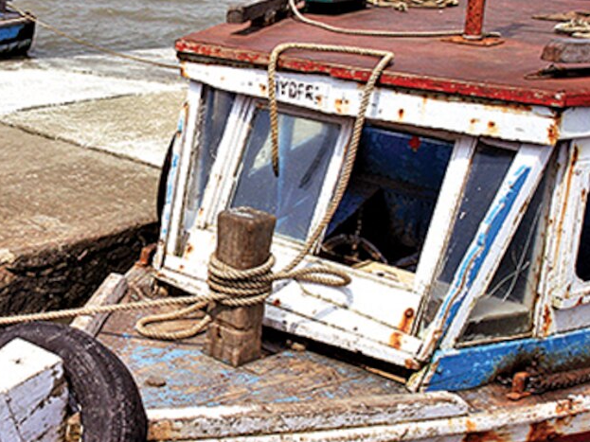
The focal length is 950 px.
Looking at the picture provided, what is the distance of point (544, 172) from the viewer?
13.6 ft

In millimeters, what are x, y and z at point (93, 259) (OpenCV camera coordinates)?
(-1427, 274, 6696)

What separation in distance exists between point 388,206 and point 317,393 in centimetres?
209

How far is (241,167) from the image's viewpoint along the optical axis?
482 cm

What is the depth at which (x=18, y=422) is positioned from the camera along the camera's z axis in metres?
3.29

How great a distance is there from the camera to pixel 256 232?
13.2 ft

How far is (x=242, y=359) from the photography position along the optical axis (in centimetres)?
431

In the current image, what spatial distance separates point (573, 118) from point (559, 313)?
3.14 feet

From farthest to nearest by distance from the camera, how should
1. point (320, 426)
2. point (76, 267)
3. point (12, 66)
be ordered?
1. point (12, 66)
2. point (76, 267)
3. point (320, 426)

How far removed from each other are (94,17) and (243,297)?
17.9 m

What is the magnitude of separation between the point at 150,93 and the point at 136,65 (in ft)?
10.6

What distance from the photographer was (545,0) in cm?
706

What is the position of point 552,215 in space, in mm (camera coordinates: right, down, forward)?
(1113, -26, 4164)

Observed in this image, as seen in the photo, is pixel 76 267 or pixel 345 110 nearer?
pixel 345 110

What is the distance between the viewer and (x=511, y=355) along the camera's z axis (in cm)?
437

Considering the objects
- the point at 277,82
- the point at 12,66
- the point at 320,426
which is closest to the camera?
the point at 320,426

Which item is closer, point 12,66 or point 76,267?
point 76,267

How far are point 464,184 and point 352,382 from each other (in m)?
1.01

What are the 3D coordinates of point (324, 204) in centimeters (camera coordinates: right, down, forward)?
(14, -8, 458)

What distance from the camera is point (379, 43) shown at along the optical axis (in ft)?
16.4

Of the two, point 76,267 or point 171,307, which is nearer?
point 171,307

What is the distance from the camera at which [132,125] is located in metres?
9.73

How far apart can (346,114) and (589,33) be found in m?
1.61
